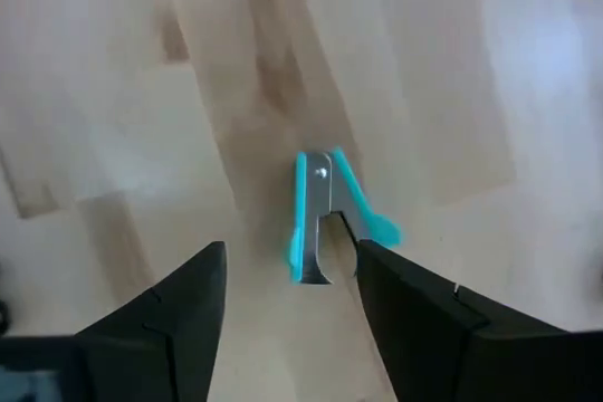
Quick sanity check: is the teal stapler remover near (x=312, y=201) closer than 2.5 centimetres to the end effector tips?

no

